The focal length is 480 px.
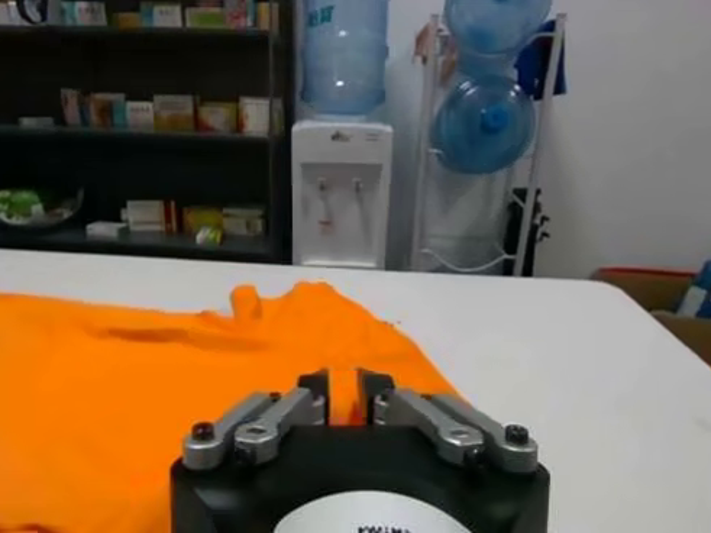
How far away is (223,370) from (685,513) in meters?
0.326

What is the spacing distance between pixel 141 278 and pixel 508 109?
106.9 centimetres

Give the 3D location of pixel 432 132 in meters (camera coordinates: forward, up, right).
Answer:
(1.466, 0.402, 0.228)

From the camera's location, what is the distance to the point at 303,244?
1.512 metres

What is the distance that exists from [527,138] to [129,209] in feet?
4.463

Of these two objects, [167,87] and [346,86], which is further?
[167,87]

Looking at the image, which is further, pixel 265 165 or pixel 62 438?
pixel 265 165

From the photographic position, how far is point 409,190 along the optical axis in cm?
180.7

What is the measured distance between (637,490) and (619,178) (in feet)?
5.652

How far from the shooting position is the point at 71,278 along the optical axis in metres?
0.556

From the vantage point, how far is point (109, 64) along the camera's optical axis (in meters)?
1.669

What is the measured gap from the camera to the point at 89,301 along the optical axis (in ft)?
1.619

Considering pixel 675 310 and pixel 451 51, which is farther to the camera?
pixel 675 310

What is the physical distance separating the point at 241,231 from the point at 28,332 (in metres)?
1.323

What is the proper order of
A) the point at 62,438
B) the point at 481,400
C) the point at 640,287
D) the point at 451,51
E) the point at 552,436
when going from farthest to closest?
the point at 640,287
the point at 451,51
the point at 481,400
the point at 552,436
the point at 62,438

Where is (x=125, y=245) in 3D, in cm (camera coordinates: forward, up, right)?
(162.7, 7.4, -80.9)

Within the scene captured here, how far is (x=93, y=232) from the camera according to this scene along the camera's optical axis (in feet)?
5.433

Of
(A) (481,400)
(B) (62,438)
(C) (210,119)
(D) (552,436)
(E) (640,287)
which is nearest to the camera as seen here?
(B) (62,438)

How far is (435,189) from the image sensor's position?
1801 mm

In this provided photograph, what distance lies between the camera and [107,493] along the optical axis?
10.79 inches

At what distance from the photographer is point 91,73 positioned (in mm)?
1683

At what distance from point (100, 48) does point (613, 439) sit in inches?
75.78

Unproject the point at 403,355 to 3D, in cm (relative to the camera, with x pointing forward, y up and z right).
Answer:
(41.5, -7.6, 4.0)
